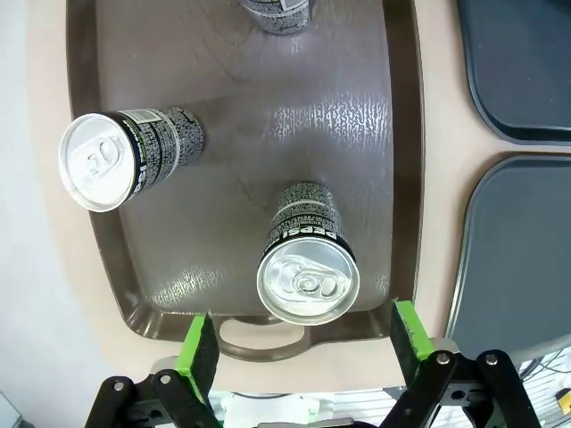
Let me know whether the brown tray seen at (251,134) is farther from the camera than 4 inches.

yes

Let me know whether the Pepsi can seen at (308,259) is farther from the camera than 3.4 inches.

yes

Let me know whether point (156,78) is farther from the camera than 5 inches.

yes

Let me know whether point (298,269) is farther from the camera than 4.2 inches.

yes

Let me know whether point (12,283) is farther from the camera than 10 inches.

yes

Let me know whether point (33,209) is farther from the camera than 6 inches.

yes

